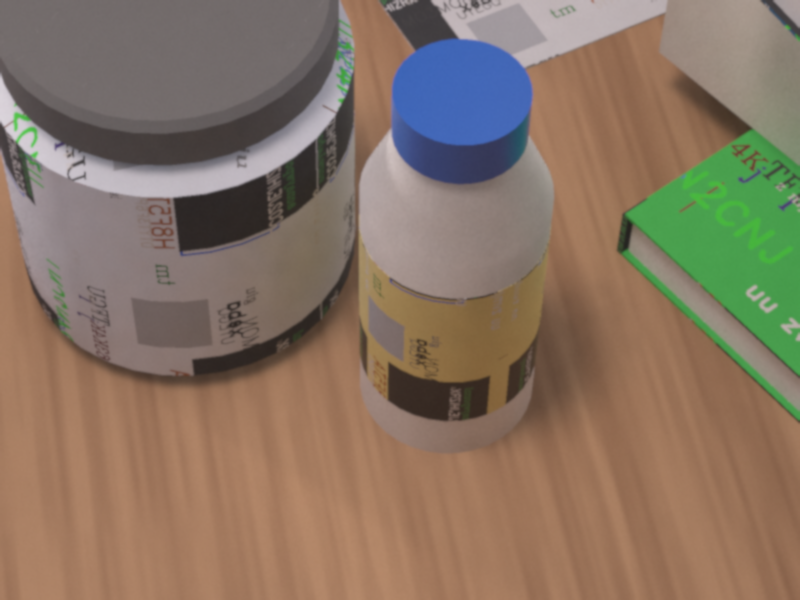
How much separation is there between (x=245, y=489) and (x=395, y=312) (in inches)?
2.63

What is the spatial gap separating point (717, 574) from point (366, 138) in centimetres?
16.0

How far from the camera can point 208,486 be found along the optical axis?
52.6 centimetres

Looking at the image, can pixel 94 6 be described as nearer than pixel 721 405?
Yes

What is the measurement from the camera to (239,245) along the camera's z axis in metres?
0.499

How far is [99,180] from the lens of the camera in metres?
0.480

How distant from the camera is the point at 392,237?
1.548 feet

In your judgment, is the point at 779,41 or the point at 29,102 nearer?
the point at 29,102

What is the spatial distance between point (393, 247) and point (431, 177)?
2.3 centimetres

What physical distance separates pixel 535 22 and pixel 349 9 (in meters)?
0.054

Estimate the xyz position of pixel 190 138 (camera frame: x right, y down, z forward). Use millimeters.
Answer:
(-46, -35, 469)

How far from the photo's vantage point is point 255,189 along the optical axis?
48.6cm

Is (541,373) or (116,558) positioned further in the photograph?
(541,373)

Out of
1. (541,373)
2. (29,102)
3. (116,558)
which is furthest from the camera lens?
(541,373)

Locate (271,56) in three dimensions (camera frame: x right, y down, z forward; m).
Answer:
(-0.029, -0.054, 0.478)

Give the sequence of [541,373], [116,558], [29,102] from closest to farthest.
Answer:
1. [29,102]
2. [116,558]
3. [541,373]

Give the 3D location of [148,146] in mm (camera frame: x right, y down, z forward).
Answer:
(-55, -34, 470)

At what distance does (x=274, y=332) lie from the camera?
535 mm

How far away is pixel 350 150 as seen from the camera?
521mm

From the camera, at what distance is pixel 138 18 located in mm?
484

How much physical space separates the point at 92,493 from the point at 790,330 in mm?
178

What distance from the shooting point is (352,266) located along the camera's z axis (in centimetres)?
56.6

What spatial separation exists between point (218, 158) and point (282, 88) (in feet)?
0.072
